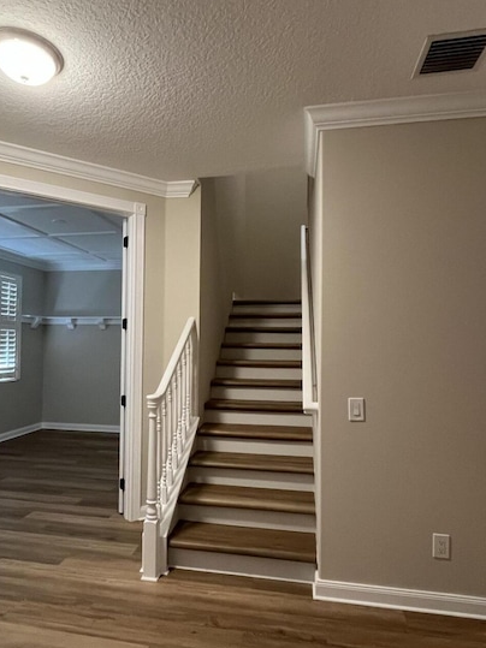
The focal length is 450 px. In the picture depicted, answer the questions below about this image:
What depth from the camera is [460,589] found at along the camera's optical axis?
7.59 feet

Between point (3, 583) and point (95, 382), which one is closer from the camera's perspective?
point (3, 583)

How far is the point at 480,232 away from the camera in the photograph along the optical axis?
239cm

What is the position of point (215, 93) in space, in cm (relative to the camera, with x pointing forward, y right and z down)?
(229, -14, -115)

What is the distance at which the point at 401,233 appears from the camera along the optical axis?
2.45m

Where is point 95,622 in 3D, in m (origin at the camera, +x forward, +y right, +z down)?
(2.11, -0.72, 1.45)

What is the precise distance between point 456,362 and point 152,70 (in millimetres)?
2051

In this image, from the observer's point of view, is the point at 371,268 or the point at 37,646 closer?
the point at 37,646

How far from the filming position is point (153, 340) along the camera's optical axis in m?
3.52

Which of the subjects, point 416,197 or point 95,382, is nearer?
point 416,197

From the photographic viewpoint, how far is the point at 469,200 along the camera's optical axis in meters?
2.41

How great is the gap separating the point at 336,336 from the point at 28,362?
5.82 m

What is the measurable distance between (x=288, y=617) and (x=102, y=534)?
153 centimetres

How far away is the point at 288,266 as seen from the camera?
5.99 meters

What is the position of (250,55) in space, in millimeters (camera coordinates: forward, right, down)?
(2004, 28, -1161)

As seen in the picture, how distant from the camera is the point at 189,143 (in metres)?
2.89

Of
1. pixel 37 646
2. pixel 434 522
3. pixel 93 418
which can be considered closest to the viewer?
pixel 37 646

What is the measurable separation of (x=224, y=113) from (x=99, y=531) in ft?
9.52

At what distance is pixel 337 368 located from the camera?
247 cm

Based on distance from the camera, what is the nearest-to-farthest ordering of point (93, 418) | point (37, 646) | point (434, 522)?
1. point (37, 646)
2. point (434, 522)
3. point (93, 418)

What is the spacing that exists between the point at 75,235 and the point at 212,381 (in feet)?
8.60

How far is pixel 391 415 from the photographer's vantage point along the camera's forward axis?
2.41m

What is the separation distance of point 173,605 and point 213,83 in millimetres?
2626
